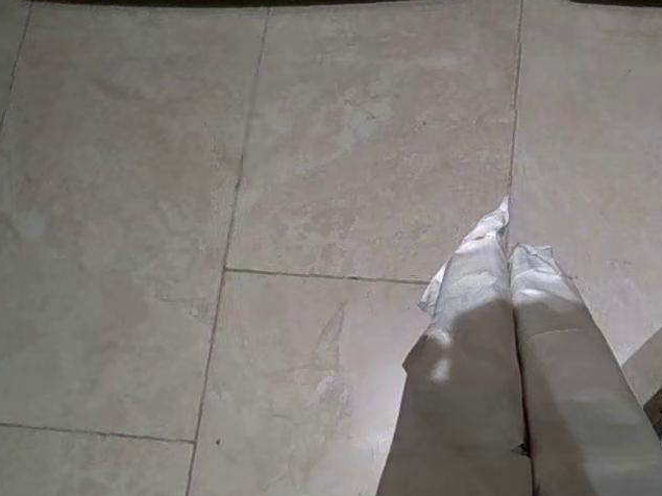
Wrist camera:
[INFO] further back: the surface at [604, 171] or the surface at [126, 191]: The surface at [126, 191]
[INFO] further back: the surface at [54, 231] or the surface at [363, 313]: The surface at [54, 231]
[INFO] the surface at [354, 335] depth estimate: 81.7 cm
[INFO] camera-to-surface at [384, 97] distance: 89.7 cm
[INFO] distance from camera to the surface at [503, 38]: 88.4 cm
